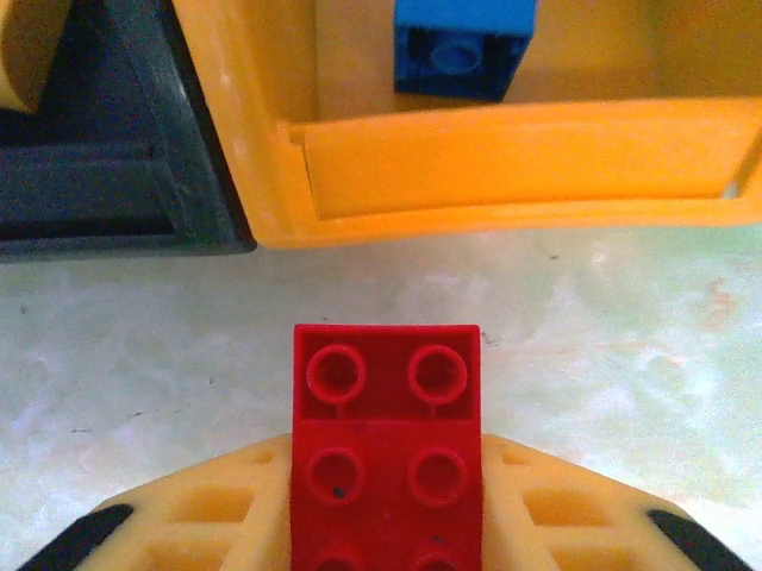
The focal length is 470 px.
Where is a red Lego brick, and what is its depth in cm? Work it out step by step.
Pixel: (387, 451)
Opposite edges: (293, 447), (480, 447)
Apparent size = 480 - 293 = 187 px
Actual size ≈ 3.1 cm
Distance from the camera = focal length · actual size / apparent size = 470 · 3.1 / 187 = 7.8 cm
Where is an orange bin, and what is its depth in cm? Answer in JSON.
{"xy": [628, 119], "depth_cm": 9.0}
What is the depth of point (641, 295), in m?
0.131
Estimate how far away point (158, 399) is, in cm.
13.4
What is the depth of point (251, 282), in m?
0.136
